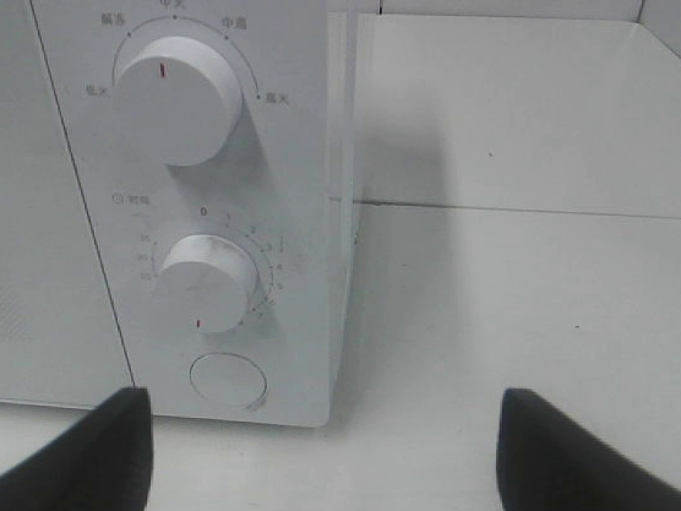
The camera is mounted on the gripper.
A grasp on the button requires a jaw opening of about 0.035 m.
